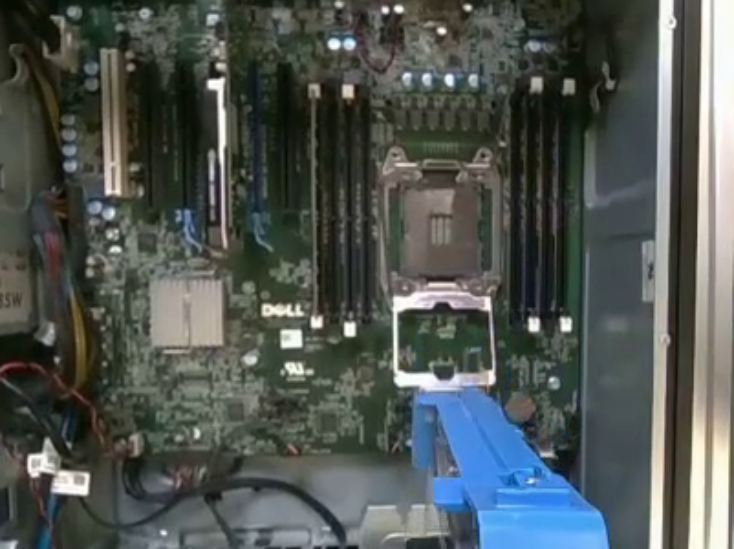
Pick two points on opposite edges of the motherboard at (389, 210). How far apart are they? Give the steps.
Actual size ≈ 30.9 cm
Edge pixels: (85, 213), (579, 209)
Size in the image = sqrt((579 - 85)^2 + (213 - 209)^2) = 494 px
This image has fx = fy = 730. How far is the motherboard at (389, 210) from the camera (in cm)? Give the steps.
Depth = focal length * actual size / size in the image = 730 * 30.9 / 494 = 45.7 cm
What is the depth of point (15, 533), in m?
0.39
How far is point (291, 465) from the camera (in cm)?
48.1
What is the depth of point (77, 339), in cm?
38.6
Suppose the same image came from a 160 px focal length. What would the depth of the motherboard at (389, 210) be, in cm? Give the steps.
Depth = focal length * actual size / size in the image = 160 * 30.9 / 494 = 10.0 cm
